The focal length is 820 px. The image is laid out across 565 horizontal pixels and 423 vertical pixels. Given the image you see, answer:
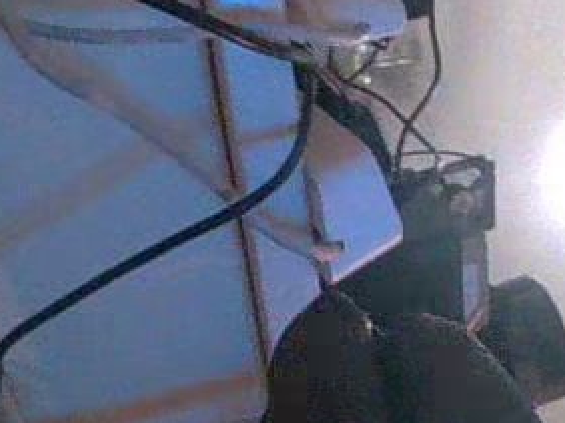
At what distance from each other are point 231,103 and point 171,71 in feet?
0.110

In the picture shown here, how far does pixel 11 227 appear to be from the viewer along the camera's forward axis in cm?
45.2

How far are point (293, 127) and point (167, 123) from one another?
6.6 cm

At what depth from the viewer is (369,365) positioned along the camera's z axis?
80 mm

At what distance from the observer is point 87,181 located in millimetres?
445

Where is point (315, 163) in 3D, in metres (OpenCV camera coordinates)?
(0.017, -0.023, 0.414)

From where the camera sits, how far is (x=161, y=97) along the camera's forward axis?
1.386 ft

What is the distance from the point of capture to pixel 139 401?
51.1 cm

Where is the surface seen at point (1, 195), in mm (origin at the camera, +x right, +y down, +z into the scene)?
(-152, -8, 445)

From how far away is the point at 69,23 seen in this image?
40.2 centimetres

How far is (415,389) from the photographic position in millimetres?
75

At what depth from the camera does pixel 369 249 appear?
1.407 ft

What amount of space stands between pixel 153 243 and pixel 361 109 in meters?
0.145

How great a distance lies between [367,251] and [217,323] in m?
0.119

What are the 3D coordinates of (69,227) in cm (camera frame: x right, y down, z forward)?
(-11.8, 1.0, 45.6)

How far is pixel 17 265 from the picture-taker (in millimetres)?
463
